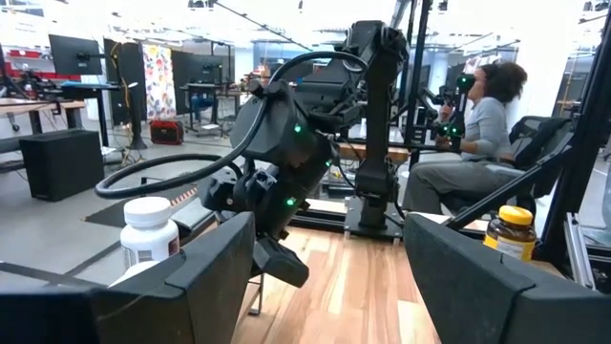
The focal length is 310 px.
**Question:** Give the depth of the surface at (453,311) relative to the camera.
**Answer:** Roughly 77 mm

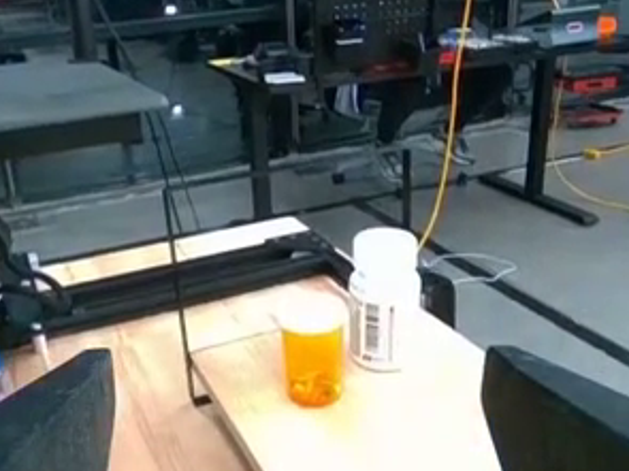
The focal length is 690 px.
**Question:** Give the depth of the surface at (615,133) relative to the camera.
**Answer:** Roughly 4245 mm

